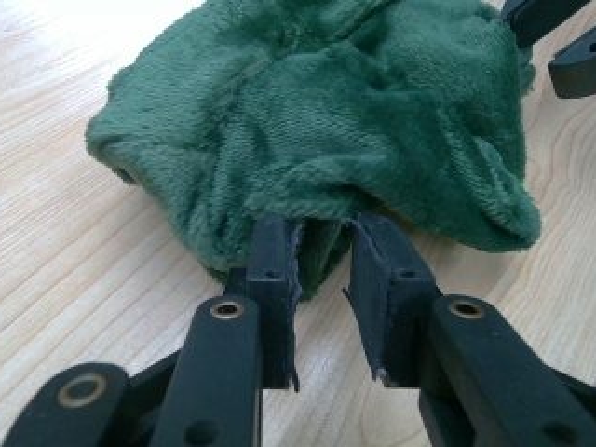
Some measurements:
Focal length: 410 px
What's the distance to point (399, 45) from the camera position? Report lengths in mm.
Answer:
About 151 mm
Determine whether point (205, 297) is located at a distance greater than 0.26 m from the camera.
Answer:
No
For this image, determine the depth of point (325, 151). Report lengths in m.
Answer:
About 0.116 m
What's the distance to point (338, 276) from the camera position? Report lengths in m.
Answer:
About 0.153 m
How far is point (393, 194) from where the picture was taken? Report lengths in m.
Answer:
About 0.113 m
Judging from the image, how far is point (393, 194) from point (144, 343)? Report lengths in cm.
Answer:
About 9.8 cm
